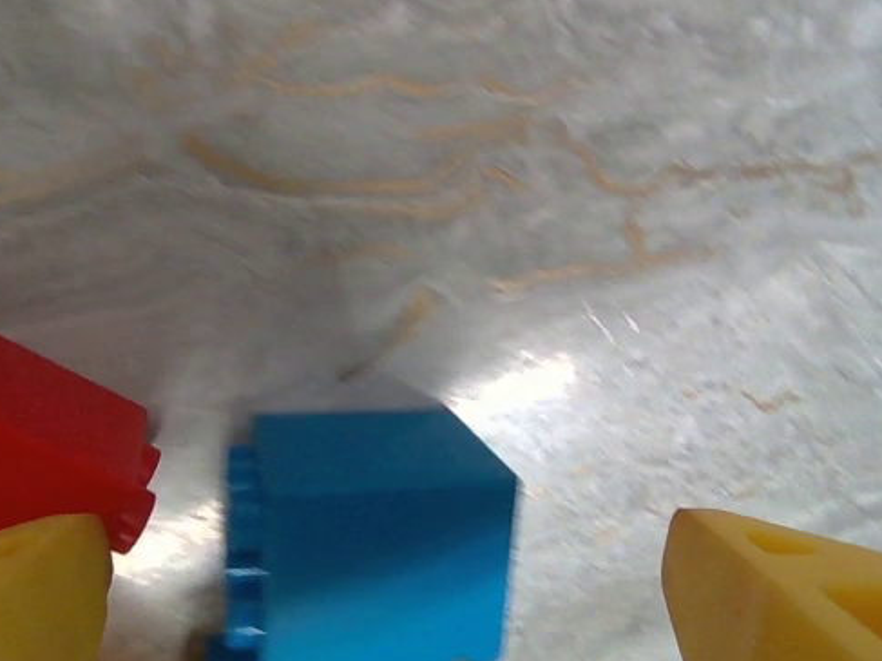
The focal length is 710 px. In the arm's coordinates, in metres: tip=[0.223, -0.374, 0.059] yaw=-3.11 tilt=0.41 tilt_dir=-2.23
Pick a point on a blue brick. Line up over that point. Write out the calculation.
Blue brick: at (373, 547)
Spot straight below the gripper: (362, 515)
Offset right in the image ≈ 0.002 m
Offset up in the image ≈ -0.006 m
Image right, in the arm's axes = (cos(yaw), sin(yaw)) = (cos(-3.11), sin(-3.11)) = (-1.000, -0.032)
Image up, in the arm's axes = (-sin(yaw), cos(yaw)) = (0.032, -1.000)
Move = offset right × image right + offset up × image up = 0.002 × (-1.000, -0.032) + (-0.006) × (0.032, -1.000) = (-0.002, 0.006) m
Goal = tip + move = (0.223, -0.374) + (-0.002, 0.006) = (0.221, -0.368) m
Length of the move = √((-0.002)² + 0.006²) = 0.006 m
Lined up already (within 0.02 m)? 0.006 < 0.02, so yes
